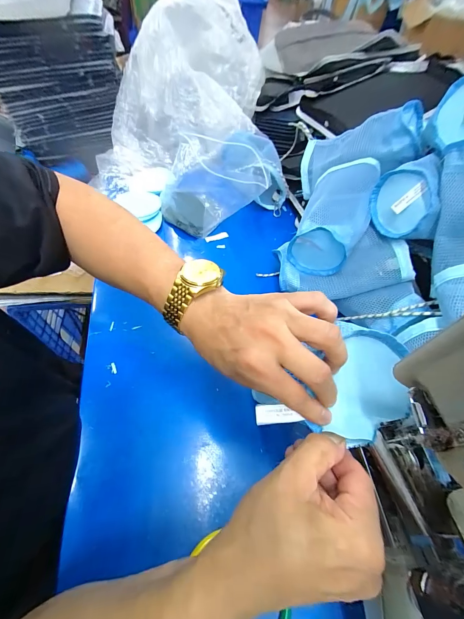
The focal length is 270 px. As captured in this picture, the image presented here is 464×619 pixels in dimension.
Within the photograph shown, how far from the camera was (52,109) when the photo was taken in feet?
2.486

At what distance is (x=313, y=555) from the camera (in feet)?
0.483

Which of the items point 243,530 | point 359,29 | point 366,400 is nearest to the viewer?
point 243,530

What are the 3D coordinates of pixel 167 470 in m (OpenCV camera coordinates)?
(-0.085, 0.210, 0.341)

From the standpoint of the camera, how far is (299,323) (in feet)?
0.644

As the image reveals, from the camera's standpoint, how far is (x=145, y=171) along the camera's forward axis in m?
0.732

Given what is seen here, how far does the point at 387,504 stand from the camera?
0.194 m

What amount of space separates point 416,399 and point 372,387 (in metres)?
0.082

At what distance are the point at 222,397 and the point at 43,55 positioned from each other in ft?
2.950

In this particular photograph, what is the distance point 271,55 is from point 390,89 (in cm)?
56.5

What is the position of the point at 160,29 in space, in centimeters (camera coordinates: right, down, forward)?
(-17.5, -67.5, 68.1)

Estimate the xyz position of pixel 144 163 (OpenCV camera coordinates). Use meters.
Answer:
(-0.242, -0.399, 0.758)

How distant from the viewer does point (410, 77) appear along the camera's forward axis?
646 millimetres

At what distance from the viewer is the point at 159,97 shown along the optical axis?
721 mm

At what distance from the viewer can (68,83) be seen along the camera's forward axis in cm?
72.6

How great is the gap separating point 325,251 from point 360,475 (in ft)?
1.087

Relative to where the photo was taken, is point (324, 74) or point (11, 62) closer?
point (11, 62)

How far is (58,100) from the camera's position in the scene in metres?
0.743

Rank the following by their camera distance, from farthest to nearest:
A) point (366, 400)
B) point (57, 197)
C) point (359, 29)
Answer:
point (359, 29) → point (57, 197) → point (366, 400)

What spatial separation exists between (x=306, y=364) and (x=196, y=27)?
91.1cm

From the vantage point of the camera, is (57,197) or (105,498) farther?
(105,498)

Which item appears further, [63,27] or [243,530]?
[63,27]

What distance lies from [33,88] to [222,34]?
0.510 meters
